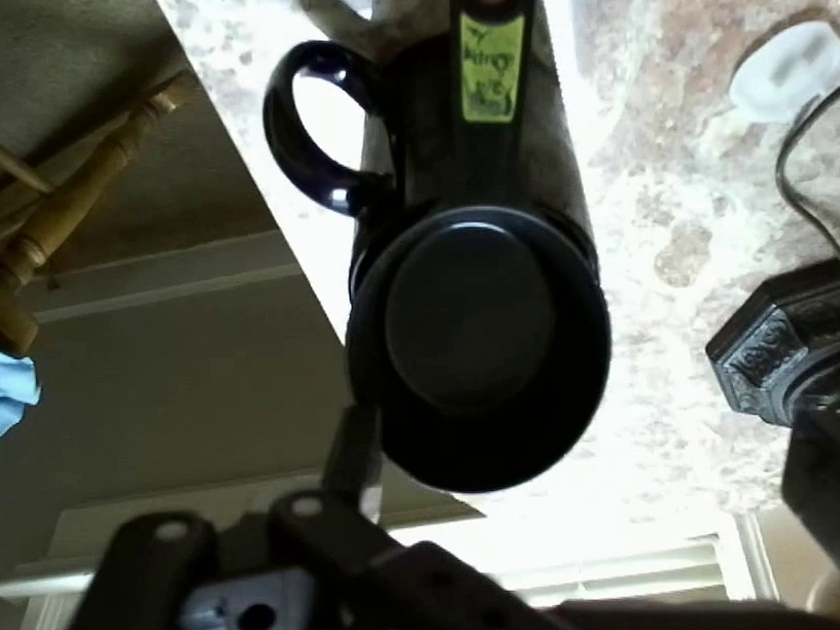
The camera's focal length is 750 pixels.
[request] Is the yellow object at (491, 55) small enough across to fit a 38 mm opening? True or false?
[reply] true
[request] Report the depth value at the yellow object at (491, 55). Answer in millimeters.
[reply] 200 mm
